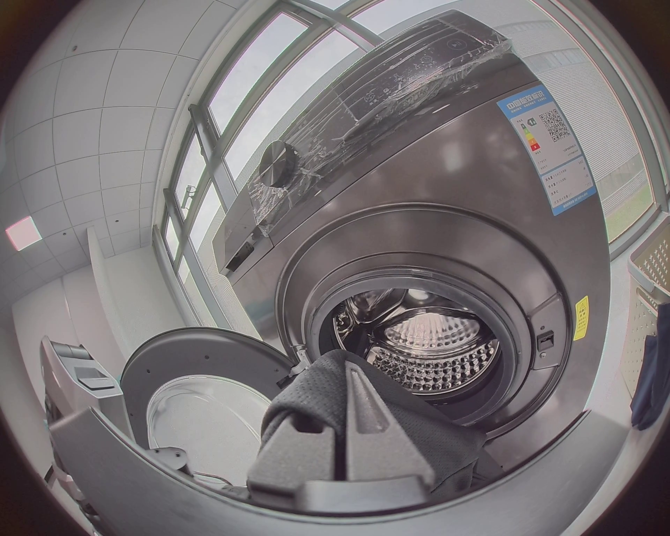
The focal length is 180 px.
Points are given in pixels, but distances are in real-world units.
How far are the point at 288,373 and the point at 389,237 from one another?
0.299 metres

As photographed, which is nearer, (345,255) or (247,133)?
(345,255)

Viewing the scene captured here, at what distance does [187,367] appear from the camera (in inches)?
9.45

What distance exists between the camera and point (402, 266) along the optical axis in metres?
0.189

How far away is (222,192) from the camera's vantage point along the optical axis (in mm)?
1309

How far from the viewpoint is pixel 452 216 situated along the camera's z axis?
14.5cm

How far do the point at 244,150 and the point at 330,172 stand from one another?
1.568 m

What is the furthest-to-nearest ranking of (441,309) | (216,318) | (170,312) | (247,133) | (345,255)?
1. (170,312)
2. (216,318)
3. (247,133)
4. (441,309)
5. (345,255)

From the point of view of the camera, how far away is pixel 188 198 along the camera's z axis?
1.770 meters

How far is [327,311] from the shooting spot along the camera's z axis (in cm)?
25.7

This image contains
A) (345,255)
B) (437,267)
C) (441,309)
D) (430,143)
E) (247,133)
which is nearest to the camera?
(430,143)

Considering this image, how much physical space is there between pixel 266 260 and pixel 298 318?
11.4 cm

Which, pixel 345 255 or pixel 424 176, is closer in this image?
pixel 424 176

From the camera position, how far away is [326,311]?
0.846 ft

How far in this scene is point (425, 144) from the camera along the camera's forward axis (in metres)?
0.130

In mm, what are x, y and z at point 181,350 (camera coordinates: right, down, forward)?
(-269, 146, 241)

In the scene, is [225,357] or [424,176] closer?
[424,176]

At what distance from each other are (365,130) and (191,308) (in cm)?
416.7

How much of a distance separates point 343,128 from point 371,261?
0.477 feet

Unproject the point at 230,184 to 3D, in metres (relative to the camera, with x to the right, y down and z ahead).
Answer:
(-0.919, -0.735, 1.377)

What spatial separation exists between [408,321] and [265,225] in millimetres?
476

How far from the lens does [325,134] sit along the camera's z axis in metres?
0.166

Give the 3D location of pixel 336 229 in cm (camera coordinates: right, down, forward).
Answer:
(0.1, -4.4, 20.9)
